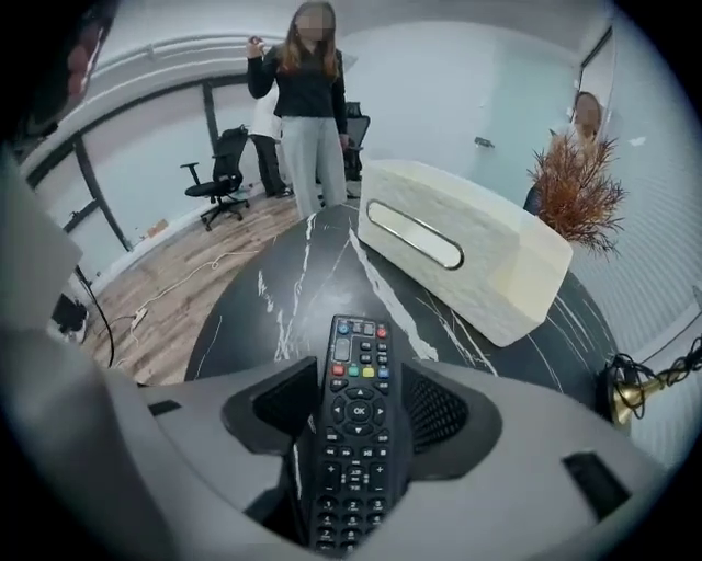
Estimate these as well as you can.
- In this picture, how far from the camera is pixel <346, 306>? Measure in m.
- The distance between the lens and pixel <346, 306> is 0.171 m.
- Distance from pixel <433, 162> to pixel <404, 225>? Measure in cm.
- Going straight from pixel <404, 225> to pixel <433, 162> covers 236.7 cm.
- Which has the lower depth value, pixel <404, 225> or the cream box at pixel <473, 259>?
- Measured from the camera, the closer of pixel <404, 225> and the cream box at pixel <473, 259> is the cream box at pixel <473, 259>.
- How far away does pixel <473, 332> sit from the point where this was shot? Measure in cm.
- Pixel <473, 332> appears at a camera distance of 15.3 cm.
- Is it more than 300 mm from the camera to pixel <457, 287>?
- No
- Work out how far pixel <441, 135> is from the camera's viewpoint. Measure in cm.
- In this image, the depth of pixel <441, 135> is roughly 150.0 cm.
